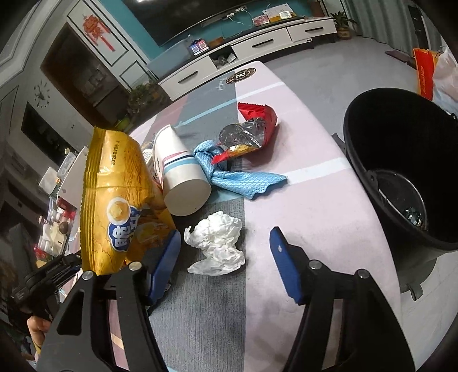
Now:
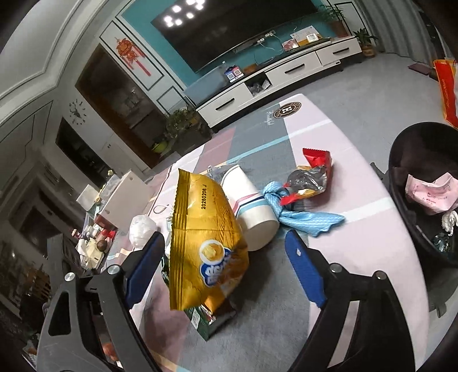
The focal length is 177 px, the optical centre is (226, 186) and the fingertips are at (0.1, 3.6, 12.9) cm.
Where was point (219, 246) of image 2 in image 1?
[125, 204]
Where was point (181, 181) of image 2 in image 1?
[95, 139]
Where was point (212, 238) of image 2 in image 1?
[118, 196]
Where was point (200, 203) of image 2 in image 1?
[110, 160]
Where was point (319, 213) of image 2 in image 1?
[257, 172]
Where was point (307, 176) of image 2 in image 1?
[239, 131]
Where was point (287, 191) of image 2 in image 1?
[221, 149]
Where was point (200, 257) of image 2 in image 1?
[108, 217]
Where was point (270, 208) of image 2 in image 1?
[198, 167]
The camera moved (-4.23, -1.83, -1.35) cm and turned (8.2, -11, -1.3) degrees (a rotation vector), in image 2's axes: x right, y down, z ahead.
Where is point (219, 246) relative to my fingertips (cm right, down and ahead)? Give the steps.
Match in image 1: (125, 204)
Lens distortion: too large to triangulate
Depth by eye ≈ 12.7 cm
Right of the camera ≈ -0.6 cm
Down from the camera ≈ 4.5 cm
From the fingertips = (right, down, depth) − fingertips = (-0.6, 4.5, 12.7) − (0.1, 3.6, 12.9) = (-0.7, 0.9, -0.2) cm
If I closed now, would that point be between the fingertips? yes
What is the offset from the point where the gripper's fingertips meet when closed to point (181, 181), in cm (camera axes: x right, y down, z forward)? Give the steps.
Match in image 1: (95, 139)
Lens distortion: too large to triangulate
Depth by eye ≈ 14.3 cm
Right of the camera ≈ -3.8 cm
Down from the camera ≈ -0.4 cm
From the fingertips = (right, down, depth) − fingertips = (-3.8, -0.4, 14.3) − (0.1, 3.6, 12.9) = (-3.9, -4.0, 1.4) cm
If I closed now, would that point be between the fingertips? no
